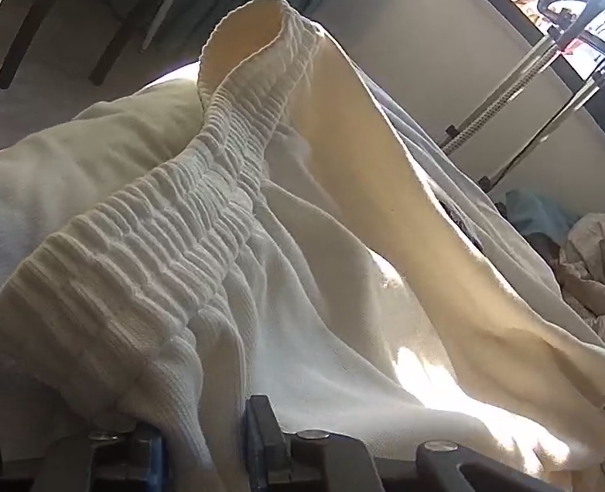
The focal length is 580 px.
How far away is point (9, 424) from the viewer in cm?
14.2

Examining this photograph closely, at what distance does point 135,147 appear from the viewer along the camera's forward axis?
263mm

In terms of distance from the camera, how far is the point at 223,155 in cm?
23.4

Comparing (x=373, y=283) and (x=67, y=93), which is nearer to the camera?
(x=373, y=283)

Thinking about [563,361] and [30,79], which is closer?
[563,361]

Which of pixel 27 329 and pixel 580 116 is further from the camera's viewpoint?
pixel 580 116

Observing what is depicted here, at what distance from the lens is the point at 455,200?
0.57 m

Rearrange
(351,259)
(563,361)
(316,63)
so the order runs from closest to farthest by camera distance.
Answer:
(351,259) → (316,63) → (563,361)

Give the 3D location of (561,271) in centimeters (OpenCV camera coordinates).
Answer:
(68.2, 6.0, 140.9)

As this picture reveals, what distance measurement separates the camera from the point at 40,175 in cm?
21.0

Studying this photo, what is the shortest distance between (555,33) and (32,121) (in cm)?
132.7

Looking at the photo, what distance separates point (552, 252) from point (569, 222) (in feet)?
0.47

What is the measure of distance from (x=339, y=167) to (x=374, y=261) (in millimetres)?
86

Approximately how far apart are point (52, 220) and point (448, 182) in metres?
0.45

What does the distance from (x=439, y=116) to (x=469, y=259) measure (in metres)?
1.48

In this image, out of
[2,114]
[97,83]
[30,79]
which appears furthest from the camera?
[97,83]

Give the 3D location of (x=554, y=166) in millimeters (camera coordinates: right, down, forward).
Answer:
(800, -251, 1693)

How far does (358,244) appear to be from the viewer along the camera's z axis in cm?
30.7

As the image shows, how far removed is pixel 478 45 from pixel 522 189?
47.0cm

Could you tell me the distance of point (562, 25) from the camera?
134.3 cm

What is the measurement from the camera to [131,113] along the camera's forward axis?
0.28m

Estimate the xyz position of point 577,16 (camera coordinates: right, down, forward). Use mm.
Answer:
(728, -585, 1291)

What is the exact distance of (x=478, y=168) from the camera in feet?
5.60
